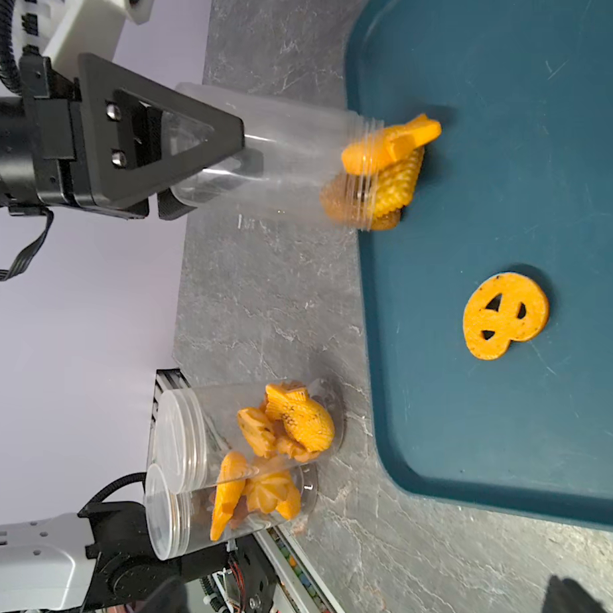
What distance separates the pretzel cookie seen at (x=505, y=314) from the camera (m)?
Maybe 0.23 m.
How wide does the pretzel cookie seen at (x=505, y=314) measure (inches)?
It measures about 2 in.
